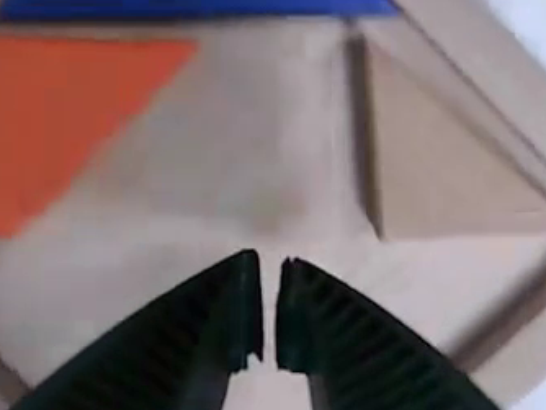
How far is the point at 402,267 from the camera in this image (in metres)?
0.139

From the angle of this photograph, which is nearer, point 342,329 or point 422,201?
point 342,329

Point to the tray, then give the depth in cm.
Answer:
[522, 97], 12.6 cm

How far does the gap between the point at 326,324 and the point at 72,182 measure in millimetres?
58

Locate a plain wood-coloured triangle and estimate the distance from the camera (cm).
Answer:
(442, 165), 13.1 cm

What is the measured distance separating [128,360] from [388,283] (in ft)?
0.190

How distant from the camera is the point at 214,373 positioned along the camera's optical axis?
108mm

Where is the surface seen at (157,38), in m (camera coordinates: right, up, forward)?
(-0.020, 0.029, 0.128)

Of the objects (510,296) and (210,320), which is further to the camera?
(510,296)

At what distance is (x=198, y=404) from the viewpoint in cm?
10.1

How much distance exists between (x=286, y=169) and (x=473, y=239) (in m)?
0.036

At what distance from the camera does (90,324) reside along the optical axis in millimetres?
148

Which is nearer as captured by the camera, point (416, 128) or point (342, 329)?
point (342, 329)

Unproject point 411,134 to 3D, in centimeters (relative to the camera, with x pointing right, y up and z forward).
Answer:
(2.4, 1.2, 13.0)

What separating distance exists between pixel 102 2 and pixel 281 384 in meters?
0.079

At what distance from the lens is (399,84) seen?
12.9 centimetres

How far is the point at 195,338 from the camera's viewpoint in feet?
0.344

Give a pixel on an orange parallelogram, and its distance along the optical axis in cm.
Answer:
(8,131), 12.9 cm

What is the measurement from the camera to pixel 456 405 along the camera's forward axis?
9.1 centimetres

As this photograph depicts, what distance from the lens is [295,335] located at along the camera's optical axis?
113 mm
